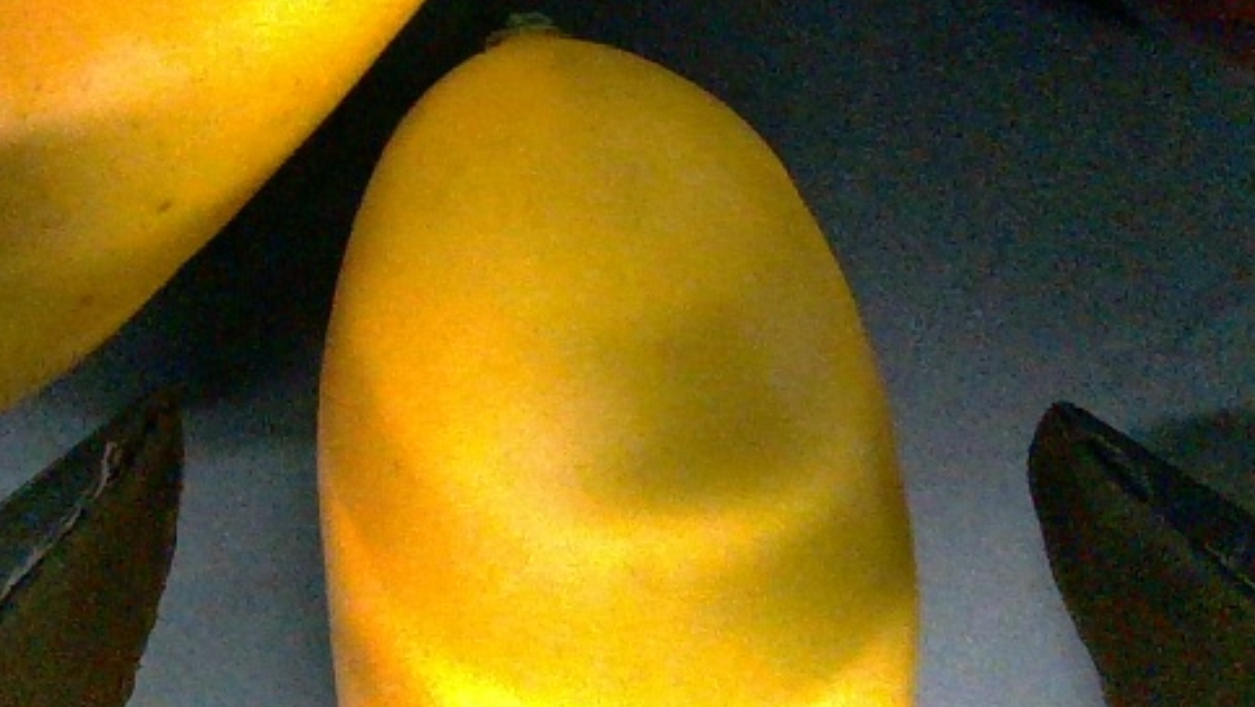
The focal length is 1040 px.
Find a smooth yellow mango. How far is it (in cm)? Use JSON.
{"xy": [614, 502], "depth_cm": 8.0}
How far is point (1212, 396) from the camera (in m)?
0.148
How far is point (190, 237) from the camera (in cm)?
9.2
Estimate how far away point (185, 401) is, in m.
0.126
